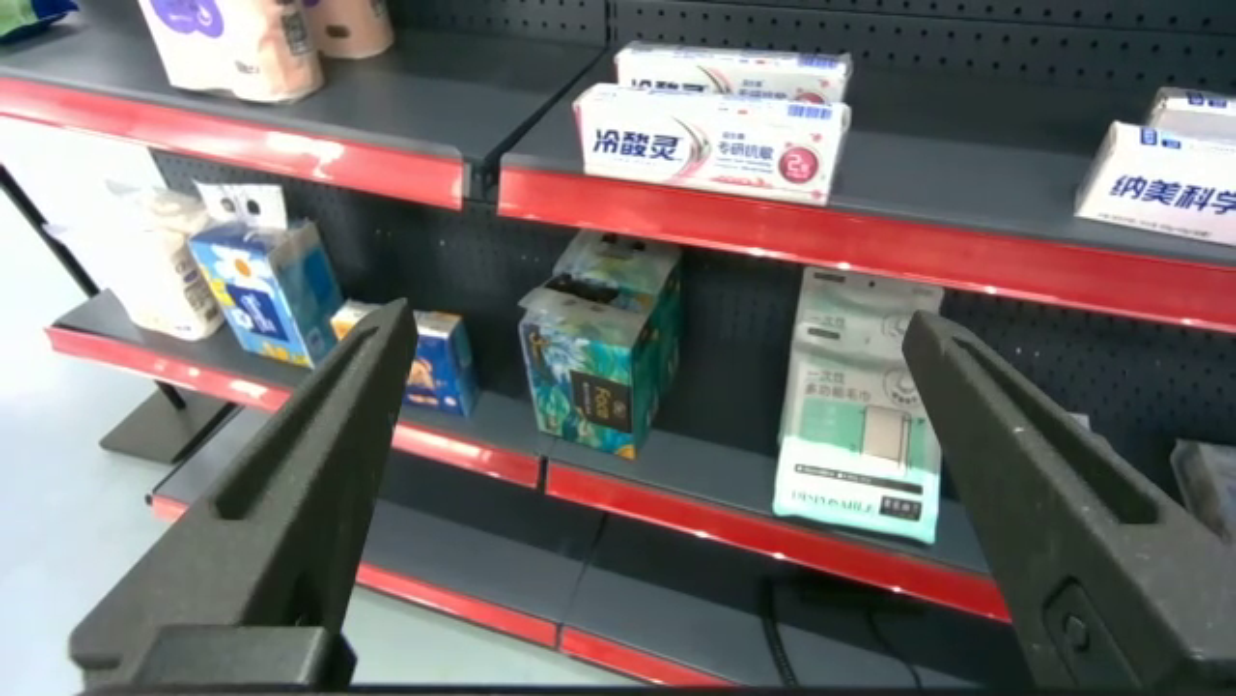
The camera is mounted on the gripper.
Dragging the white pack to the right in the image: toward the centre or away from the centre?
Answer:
Away from the centre.
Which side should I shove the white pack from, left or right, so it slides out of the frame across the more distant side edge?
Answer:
Right.
